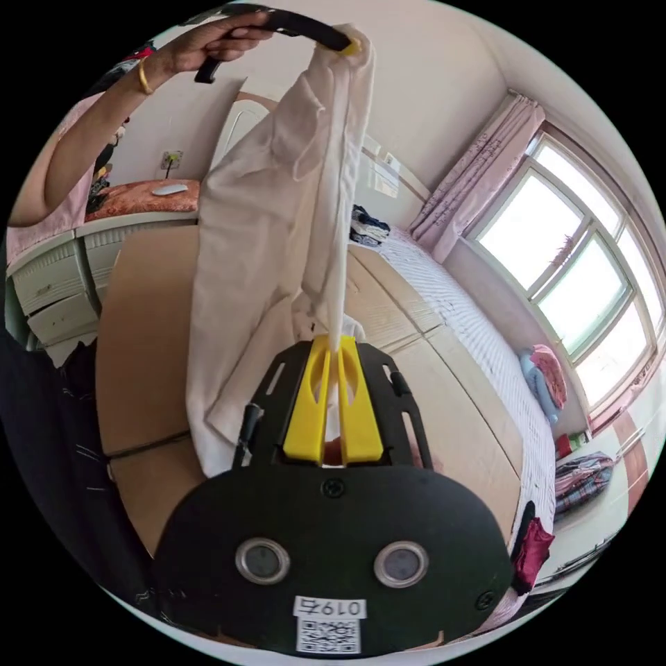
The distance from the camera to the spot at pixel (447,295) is 1192mm.
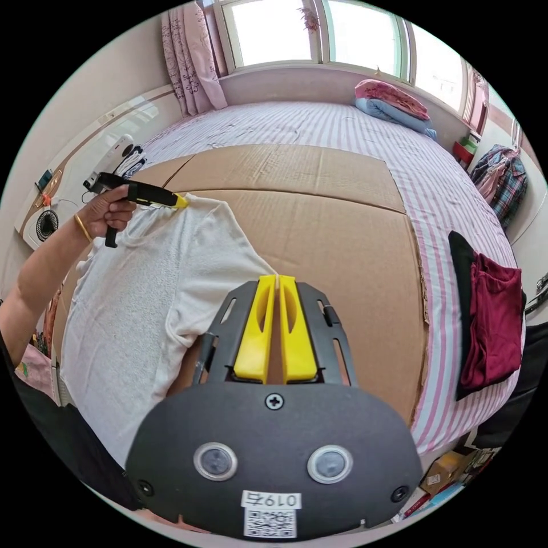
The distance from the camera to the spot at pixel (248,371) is 59mm.
